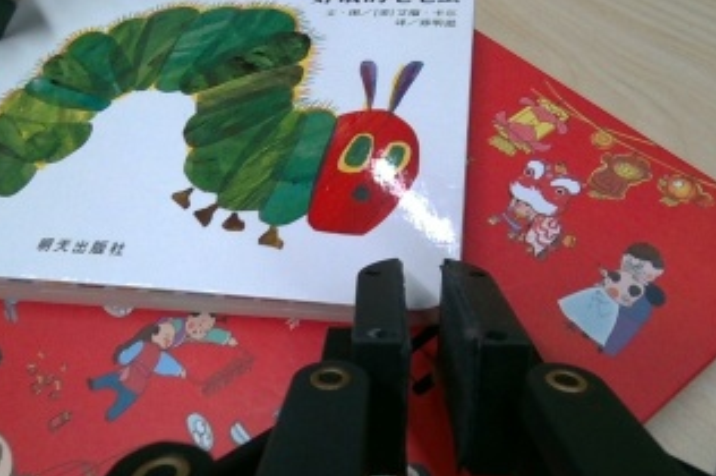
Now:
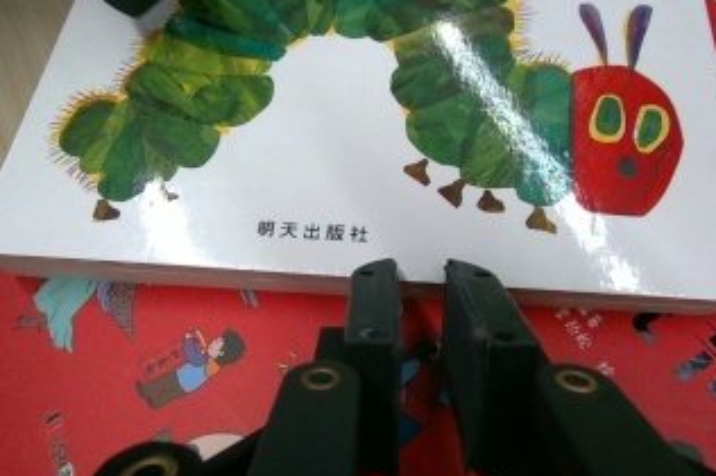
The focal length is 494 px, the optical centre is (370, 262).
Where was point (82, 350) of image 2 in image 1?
out of view
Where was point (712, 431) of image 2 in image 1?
hidden
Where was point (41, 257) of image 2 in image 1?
out of view
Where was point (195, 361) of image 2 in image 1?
out of view
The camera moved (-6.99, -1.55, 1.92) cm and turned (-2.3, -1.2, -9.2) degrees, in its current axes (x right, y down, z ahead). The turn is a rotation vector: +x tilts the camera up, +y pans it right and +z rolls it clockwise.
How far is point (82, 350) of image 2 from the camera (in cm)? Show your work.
In image 1: out of view, so can't triangulate
Estimated depth ≈ 11.8 cm
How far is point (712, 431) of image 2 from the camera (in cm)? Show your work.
In image 1: hidden, so can't triangulate
Estimated depth ≈ 9.9 cm
